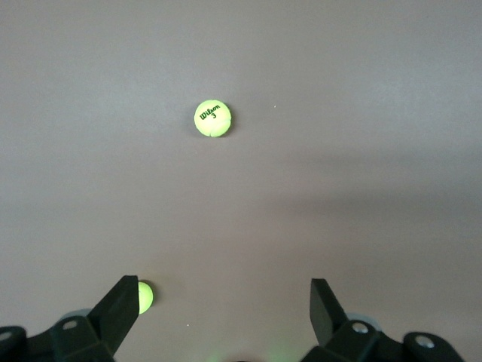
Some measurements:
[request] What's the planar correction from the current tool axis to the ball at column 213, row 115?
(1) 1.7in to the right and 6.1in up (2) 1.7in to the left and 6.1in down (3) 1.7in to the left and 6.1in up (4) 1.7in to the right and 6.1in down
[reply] 3
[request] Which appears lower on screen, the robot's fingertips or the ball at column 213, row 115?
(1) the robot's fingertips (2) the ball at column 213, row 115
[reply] 1
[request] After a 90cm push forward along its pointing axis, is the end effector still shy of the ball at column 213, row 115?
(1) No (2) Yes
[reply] 1
